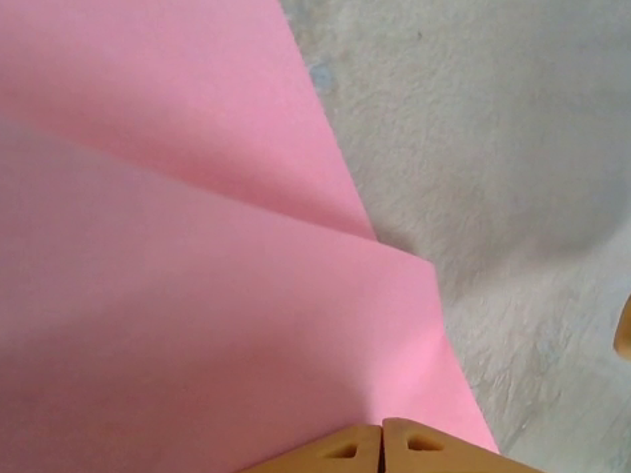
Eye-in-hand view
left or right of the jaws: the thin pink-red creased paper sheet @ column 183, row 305 With respect to the fingers, the thin pink-red creased paper sheet is located on the left.
